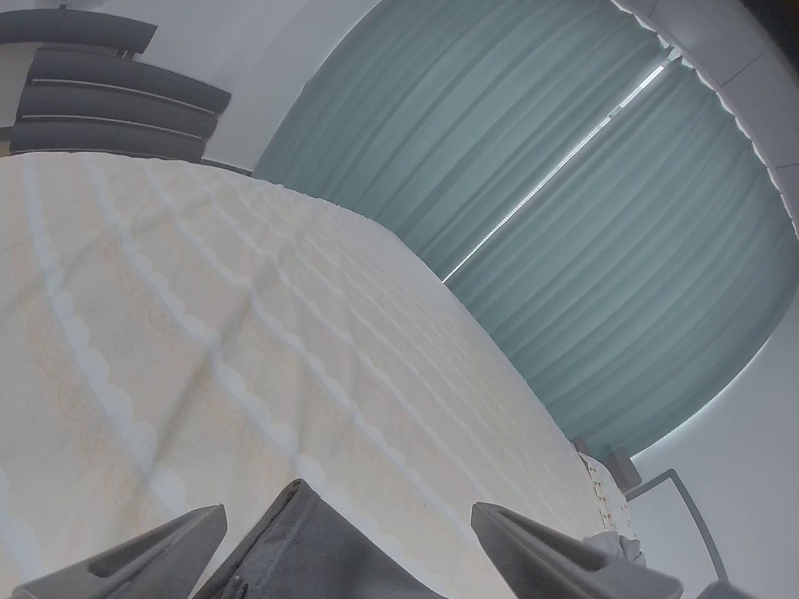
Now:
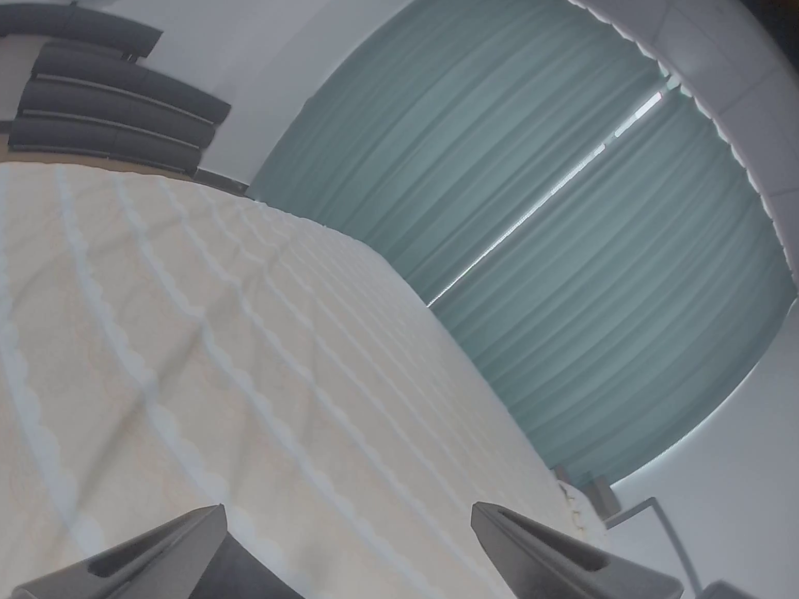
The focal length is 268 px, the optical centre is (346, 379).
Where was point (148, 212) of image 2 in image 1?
[179, 194]
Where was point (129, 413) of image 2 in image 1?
[196, 370]
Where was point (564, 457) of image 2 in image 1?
[583, 429]
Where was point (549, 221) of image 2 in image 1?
[559, 192]
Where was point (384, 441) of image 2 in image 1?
[422, 401]
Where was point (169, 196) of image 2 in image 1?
[195, 179]
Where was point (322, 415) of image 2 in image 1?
[367, 375]
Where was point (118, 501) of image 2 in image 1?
[195, 452]
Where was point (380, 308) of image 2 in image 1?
[401, 282]
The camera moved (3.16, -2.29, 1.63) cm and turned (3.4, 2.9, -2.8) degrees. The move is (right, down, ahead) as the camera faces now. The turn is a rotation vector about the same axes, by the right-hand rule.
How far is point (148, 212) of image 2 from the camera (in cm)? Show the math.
Same point in image 1: (179, 194)
Lens distortion: too large to triangulate
Depth ~ 24.7 cm
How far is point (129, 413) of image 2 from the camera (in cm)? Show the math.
Same point in image 1: (196, 370)
Lens distortion: too large to triangulate
Depth ~ 14.0 cm
